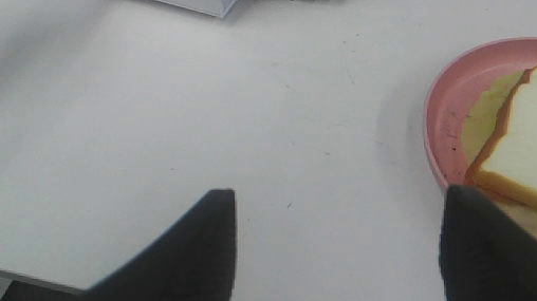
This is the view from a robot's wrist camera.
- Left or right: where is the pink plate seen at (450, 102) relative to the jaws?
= right
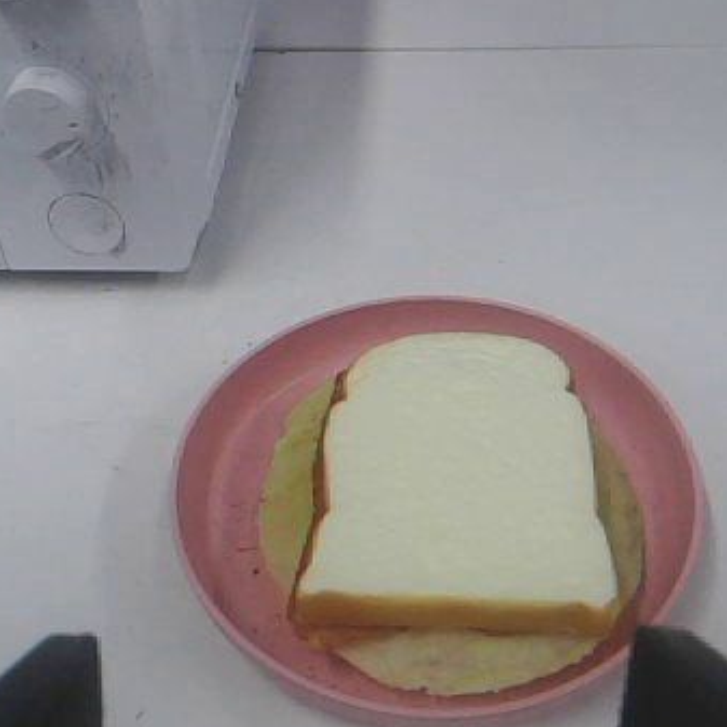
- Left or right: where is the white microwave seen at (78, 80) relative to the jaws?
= left
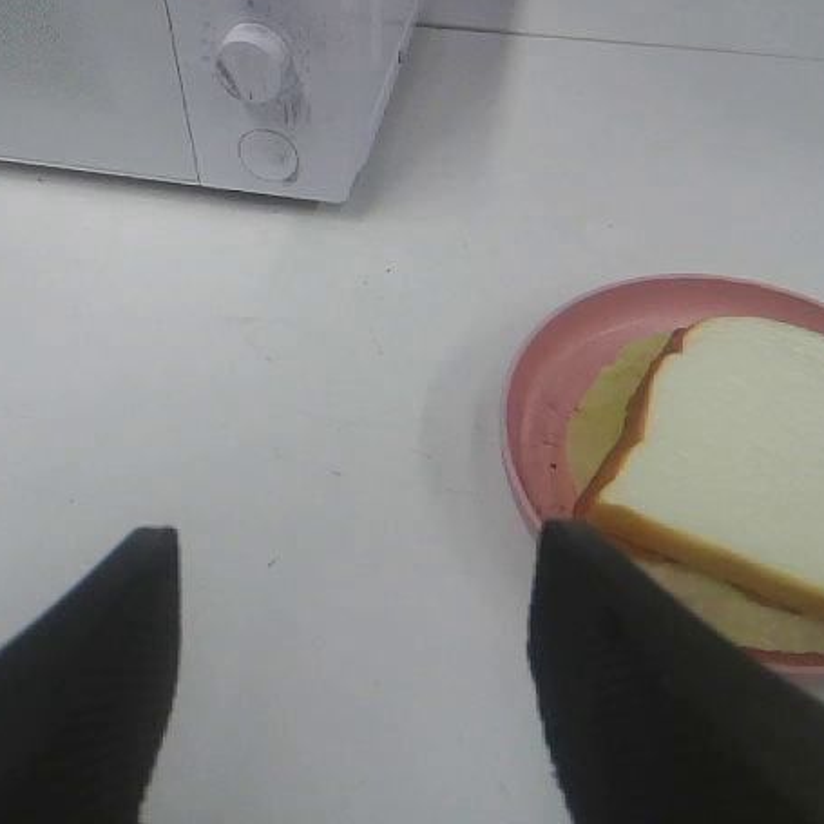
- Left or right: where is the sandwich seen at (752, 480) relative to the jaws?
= right
